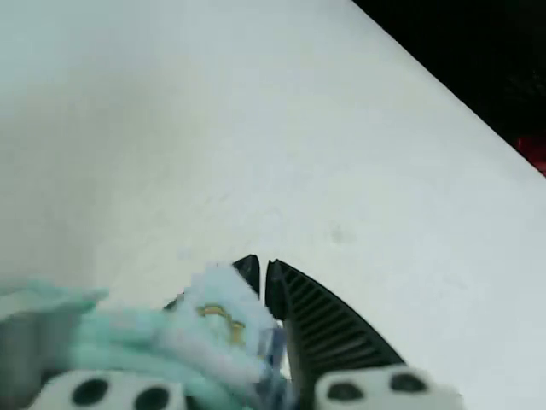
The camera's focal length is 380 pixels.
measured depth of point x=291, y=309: 108 mm
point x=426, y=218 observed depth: 346 mm
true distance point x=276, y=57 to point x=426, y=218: 194 mm
